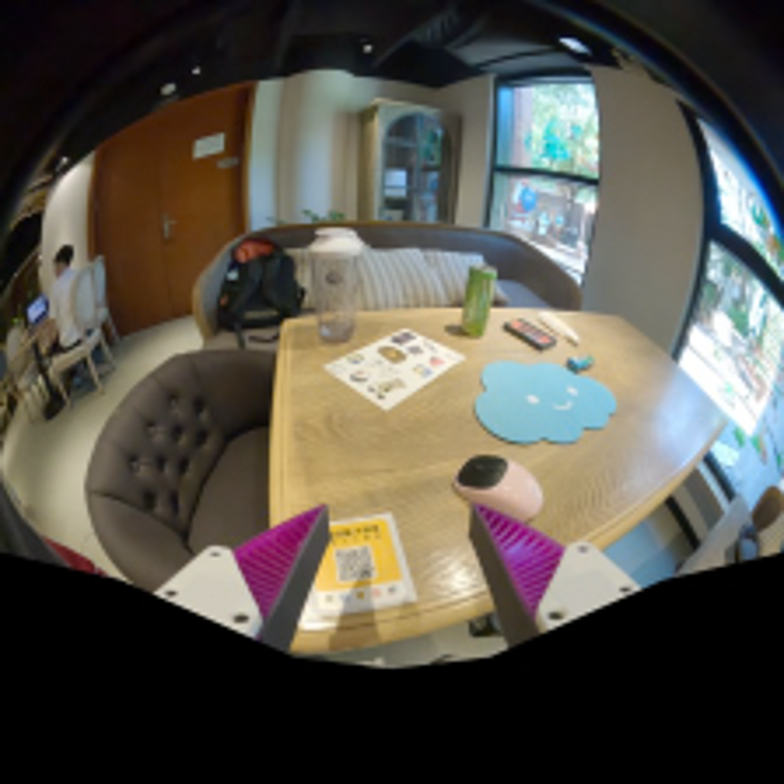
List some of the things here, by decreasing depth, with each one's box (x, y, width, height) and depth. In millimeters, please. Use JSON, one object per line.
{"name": "glass door cabinet", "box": [360, 102, 98, 122], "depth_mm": 2119}
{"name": "striped pillow", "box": [424, 248, 84, 56], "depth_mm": 1474}
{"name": "striped pillow", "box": [360, 248, 88, 64], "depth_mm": 1345}
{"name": "black backpack", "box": [217, 238, 87, 112], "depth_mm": 1191}
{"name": "green drink can", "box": [462, 266, 35, 70], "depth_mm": 576}
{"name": "brown leather armchair", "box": [88, 350, 188, 242], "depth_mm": 555}
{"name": "white sticker sheet", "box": [326, 329, 140, 81], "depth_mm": 534}
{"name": "clear plastic bottle", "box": [308, 228, 56, 115], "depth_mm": 475}
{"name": "blue cloud-shaped mat", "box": [476, 360, 140, 84], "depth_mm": 461}
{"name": "pink computer mouse", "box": [455, 455, 87, 67], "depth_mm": 310}
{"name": "yellow QR code card", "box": [301, 514, 115, 116], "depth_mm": 256}

